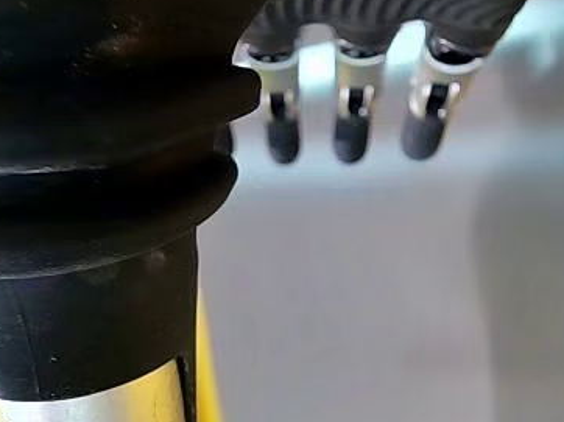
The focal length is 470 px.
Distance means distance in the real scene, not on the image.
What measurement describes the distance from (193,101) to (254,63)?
0.087 m

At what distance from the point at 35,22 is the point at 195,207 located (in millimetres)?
31

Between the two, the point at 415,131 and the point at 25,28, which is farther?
the point at 415,131

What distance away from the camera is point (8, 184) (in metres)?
0.062

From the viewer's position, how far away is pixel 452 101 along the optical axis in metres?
0.165

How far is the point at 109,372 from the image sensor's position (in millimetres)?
78

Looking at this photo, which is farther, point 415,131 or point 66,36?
point 415,131

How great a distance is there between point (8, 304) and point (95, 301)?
1.2cm

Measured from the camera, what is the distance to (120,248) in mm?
64

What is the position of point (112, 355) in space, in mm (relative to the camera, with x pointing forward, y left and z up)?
(77, 27, -24)

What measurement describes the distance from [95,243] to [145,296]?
0.016m

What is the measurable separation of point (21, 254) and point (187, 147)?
0.089 ft

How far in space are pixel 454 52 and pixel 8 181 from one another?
0.382 feet

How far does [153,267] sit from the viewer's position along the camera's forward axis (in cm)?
7.4

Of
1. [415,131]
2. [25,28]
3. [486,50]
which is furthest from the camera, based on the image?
[415,131]

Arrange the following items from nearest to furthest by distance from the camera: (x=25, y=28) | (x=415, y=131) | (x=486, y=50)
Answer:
(x=25, y=28) < (x=486, y=50) < (x=415, y=131)

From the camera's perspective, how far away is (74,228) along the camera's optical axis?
6.2 centimetres

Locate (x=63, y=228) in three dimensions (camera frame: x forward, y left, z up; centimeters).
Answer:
(6.1, 2.8, -0.2)

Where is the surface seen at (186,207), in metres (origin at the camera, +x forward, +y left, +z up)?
(0.070, 0.014, 0.000)

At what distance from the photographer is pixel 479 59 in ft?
0.454

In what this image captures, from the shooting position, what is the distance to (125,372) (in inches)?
3.10

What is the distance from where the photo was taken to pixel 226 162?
8.0 cm

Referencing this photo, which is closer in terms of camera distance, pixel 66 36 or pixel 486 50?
pixel 66 36
